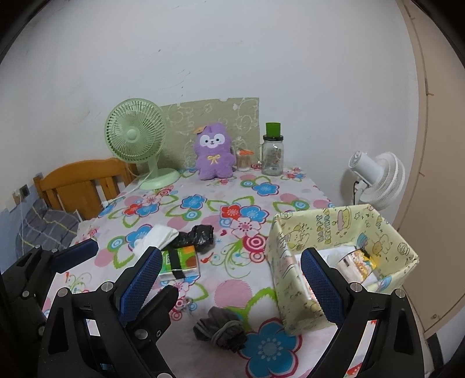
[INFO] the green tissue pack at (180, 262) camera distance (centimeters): 28
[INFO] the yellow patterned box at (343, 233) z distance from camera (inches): 11
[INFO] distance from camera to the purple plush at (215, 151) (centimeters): 61
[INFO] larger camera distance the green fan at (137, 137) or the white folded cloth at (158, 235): green fan
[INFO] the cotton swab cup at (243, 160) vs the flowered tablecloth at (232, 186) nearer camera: flowered tablecloth
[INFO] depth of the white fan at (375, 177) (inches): 23
